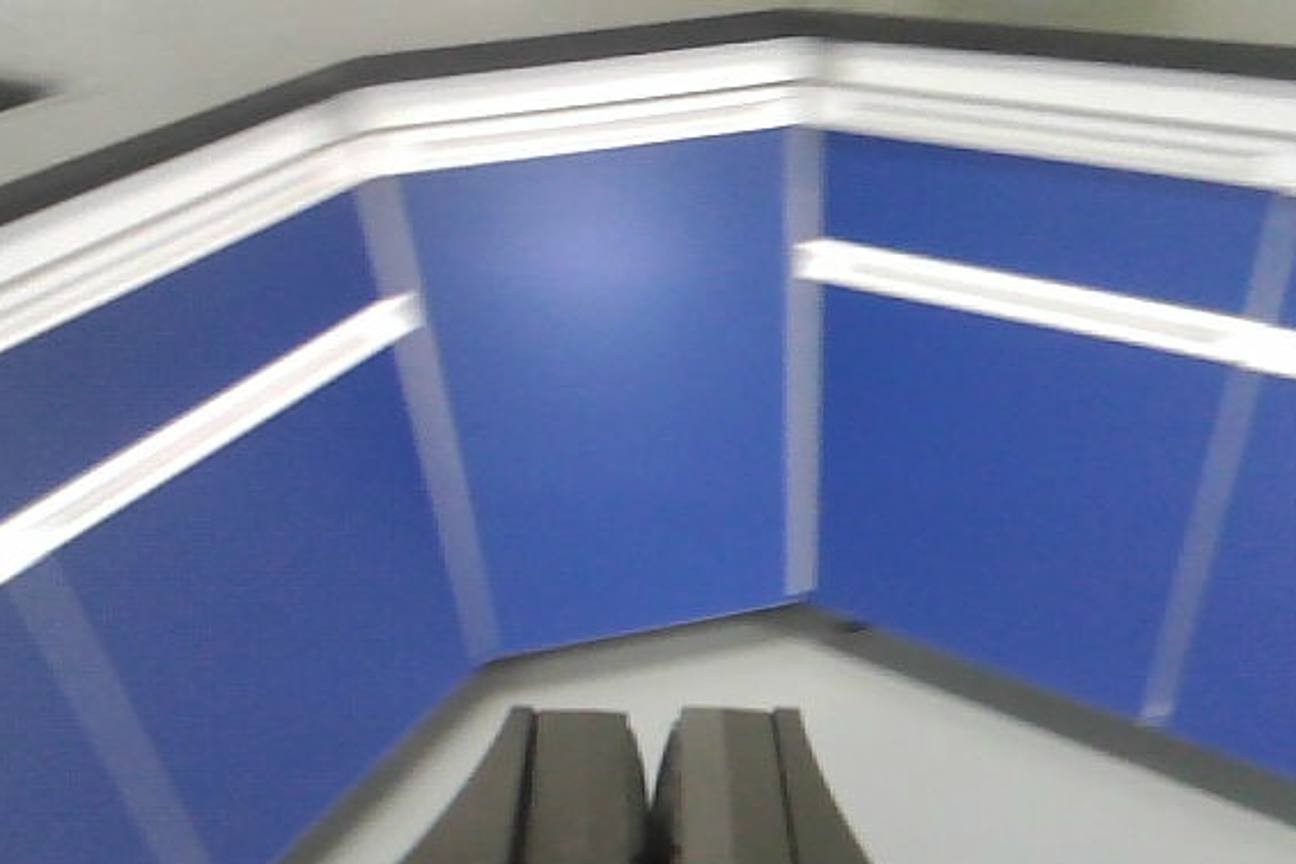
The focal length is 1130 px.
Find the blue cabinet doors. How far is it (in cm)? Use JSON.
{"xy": [620, 388], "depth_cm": 110.8}
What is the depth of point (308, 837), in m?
1.08
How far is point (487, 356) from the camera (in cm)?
106.5
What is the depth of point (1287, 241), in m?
0.84
